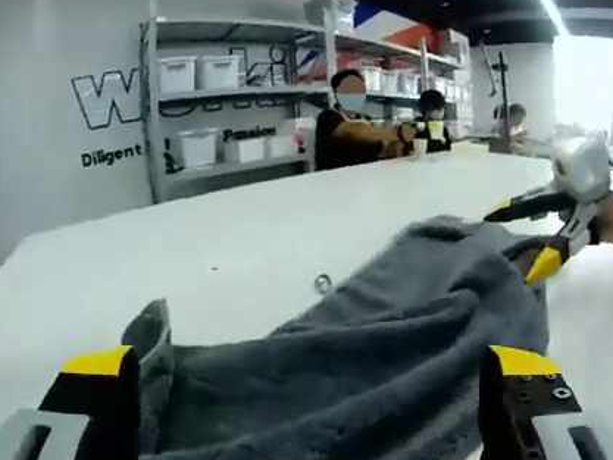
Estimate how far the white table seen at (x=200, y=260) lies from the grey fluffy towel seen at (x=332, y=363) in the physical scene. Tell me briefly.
That's roughly 32 cm.
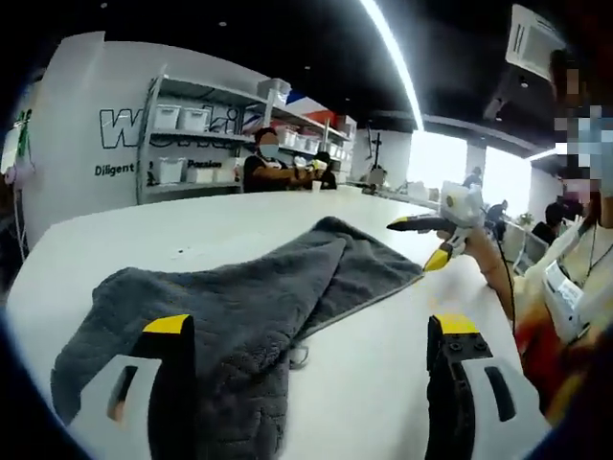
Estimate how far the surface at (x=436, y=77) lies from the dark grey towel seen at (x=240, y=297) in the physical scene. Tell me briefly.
That's roughly 407 cm.
